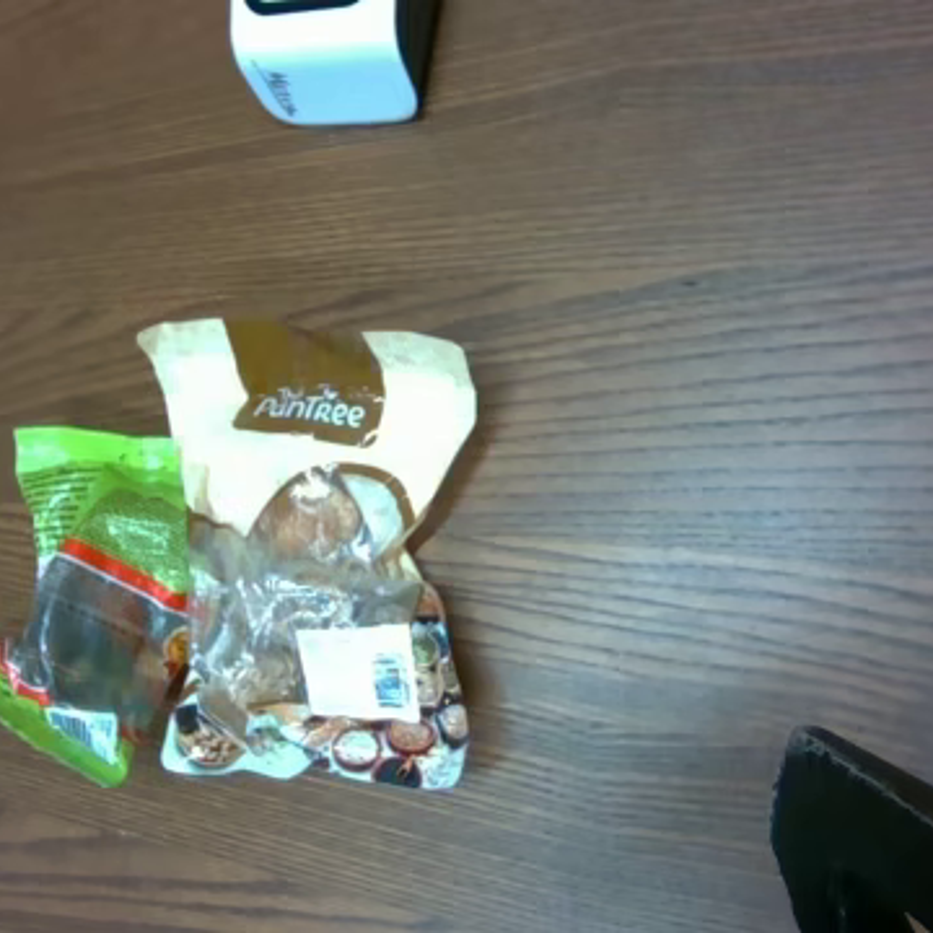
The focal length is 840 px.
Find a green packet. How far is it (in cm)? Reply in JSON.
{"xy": [73, 682], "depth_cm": 38.3}
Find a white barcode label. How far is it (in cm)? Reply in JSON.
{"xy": [356, 659], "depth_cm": 35.1}
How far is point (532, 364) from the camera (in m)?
0.383
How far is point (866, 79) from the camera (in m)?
0.347
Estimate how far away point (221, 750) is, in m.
0.380
